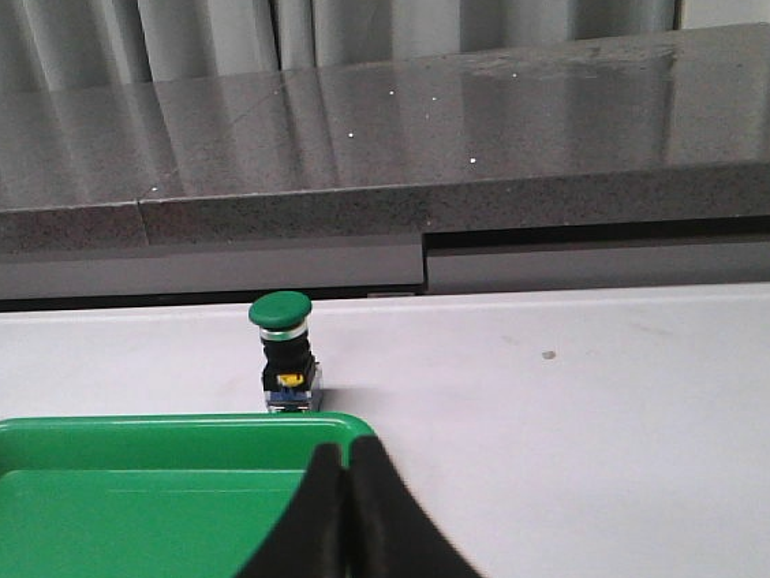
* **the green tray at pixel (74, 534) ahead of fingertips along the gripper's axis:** 19.6 cm
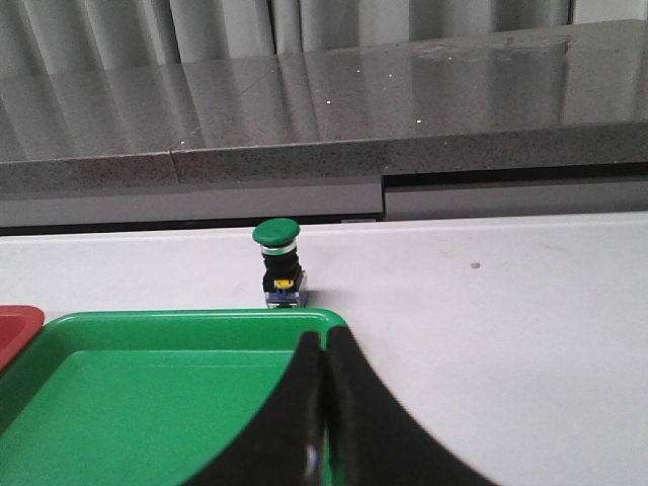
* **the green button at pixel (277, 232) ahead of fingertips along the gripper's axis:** 27.2 cm
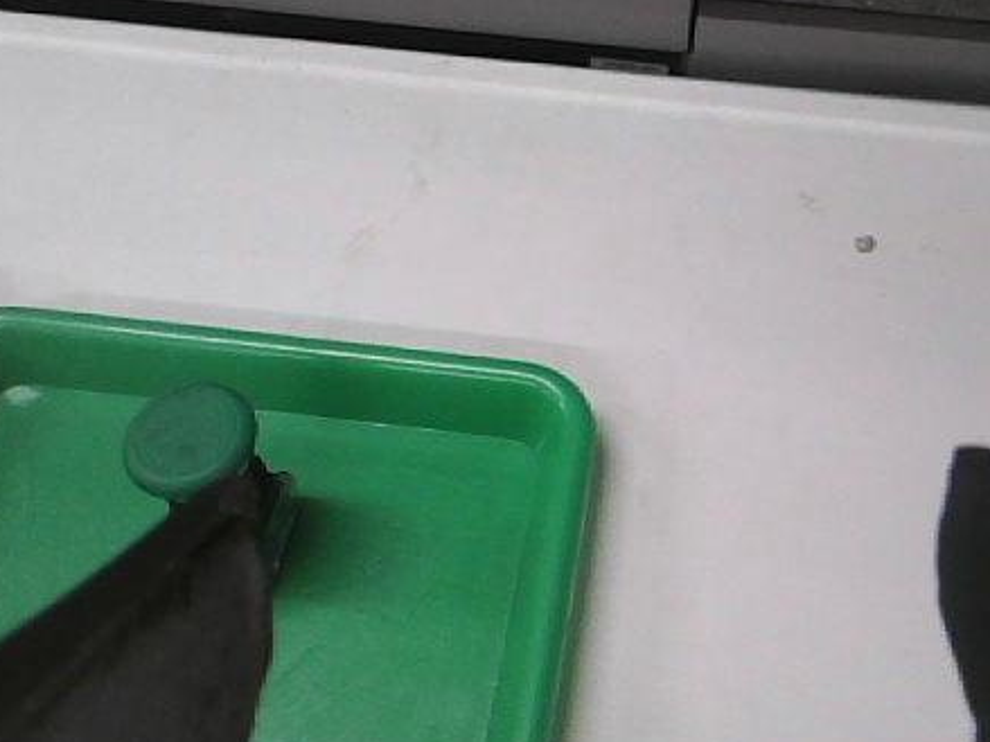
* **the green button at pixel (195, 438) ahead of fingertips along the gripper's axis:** 19.2 cm
